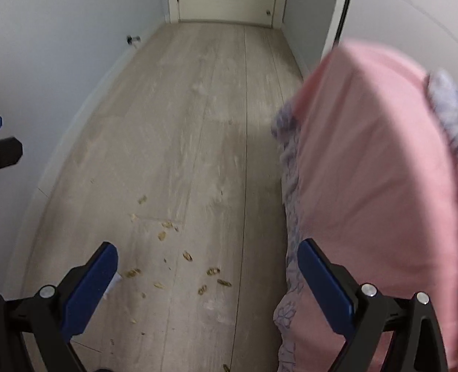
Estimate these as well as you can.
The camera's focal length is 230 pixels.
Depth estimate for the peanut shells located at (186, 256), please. That's 544 mm.
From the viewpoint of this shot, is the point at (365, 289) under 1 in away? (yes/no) No
